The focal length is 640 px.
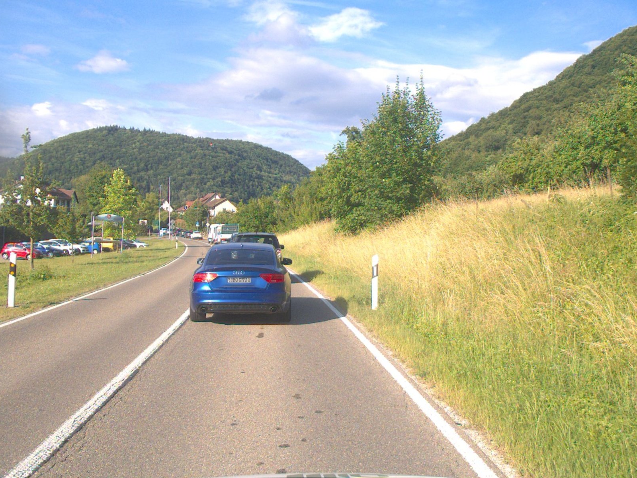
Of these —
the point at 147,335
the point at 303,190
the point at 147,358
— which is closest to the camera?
the point at 147,358

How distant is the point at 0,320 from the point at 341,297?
7.32 meters

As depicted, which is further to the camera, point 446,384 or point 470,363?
point 470,363

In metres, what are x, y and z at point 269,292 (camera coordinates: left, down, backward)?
(0.81, 0.85, -10.65)

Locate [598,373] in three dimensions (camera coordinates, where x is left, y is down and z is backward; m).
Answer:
(-2.73, 1.24, -6.33)

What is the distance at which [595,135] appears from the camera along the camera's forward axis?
31797 millimetres

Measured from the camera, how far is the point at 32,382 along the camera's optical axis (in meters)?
6.62

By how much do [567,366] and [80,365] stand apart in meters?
5.48

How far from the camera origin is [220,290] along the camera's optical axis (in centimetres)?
1065

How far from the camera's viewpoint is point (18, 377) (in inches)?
267

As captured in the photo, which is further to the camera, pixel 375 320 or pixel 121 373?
pixel 375 320

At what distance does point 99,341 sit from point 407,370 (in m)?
4.54

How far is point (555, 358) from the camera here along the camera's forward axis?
6.90 m

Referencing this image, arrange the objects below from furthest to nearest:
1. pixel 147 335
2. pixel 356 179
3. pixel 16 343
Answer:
pixel 356 179 → pixel 147 335 → pixel 16 343

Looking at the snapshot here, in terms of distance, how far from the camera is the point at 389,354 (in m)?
8.64

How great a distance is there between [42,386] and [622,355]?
236 inches

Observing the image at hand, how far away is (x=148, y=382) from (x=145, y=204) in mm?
60178

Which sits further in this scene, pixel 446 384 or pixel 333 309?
pixel 333 309

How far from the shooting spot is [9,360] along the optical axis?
784cm

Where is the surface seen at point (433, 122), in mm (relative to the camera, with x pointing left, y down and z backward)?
(-6192, -6008, -34839)

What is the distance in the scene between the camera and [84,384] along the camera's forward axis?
668 cm

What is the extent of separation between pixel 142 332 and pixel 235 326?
1.74m

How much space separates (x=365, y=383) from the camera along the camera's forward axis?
685 centimetres
